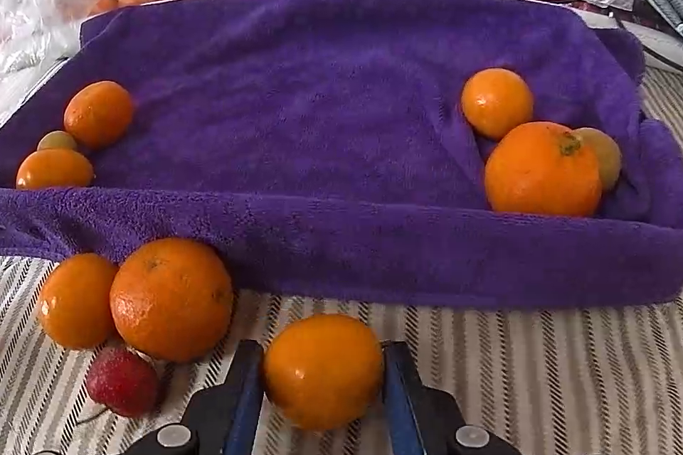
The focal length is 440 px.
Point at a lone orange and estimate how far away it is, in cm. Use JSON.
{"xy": [323, 371], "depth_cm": 10.5}
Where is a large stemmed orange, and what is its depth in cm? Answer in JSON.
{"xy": [543, 170], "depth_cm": 12.9}
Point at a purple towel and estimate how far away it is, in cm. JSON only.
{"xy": [314, 129], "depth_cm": 20.8}
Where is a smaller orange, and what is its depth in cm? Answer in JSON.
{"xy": [76, 301], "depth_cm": 13.0}
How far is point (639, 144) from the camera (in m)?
0.150
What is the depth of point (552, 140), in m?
0.130
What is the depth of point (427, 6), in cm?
25.0
